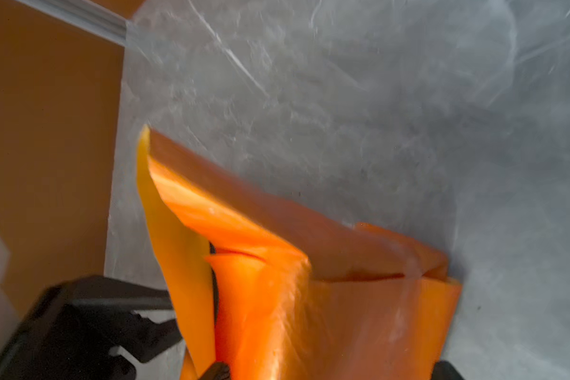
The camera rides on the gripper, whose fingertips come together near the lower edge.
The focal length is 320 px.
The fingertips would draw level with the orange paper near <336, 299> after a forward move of 3.7 centimeters.
